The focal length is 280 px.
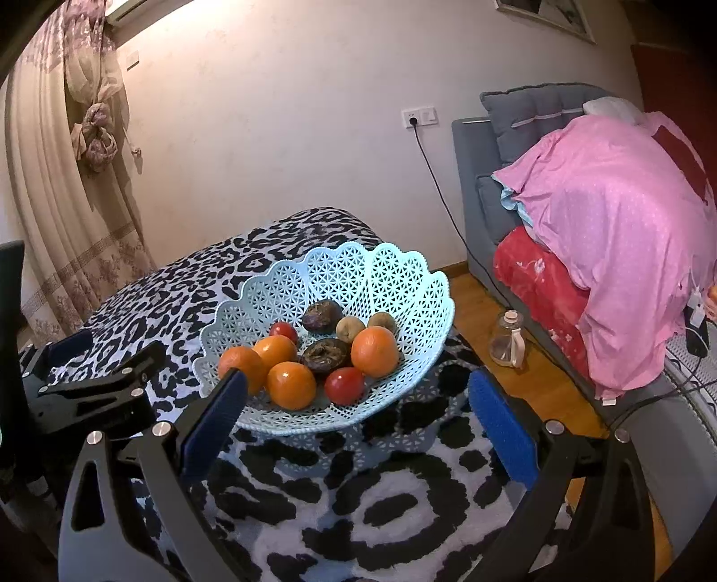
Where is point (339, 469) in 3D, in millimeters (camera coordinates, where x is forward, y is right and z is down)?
(149, -10, 112)

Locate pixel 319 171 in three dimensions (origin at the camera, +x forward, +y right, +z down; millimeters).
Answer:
(1172, -165, -559)

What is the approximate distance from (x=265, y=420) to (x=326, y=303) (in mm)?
131

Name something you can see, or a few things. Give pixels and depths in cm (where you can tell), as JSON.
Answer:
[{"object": "white handle", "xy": [520, 353], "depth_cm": 87.3}, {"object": "black-and-white leopard-print cloth", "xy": [403, 502], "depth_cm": 12.0}, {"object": "grey sofa", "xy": [484, 188], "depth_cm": 109.7}, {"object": "wooden floor", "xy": [516, 385], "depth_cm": 86.3}, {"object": "pink sheet", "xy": [628, 233]}]

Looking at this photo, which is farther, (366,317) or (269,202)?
(269,202)

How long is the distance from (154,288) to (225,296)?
0.28m

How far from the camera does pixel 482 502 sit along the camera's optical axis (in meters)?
0.11

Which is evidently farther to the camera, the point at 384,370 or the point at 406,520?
the point at 384,370

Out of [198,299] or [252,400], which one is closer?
[252,400]

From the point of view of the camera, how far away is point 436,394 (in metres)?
0.18

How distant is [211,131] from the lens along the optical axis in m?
0.98

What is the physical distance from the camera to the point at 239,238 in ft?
1.93

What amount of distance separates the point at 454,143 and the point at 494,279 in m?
0.71

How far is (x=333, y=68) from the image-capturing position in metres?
0.93

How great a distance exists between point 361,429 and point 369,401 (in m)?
0.02

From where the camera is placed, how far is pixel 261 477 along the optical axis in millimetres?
152

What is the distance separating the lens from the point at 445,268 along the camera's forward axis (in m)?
1.50

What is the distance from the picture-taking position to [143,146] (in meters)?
0.92
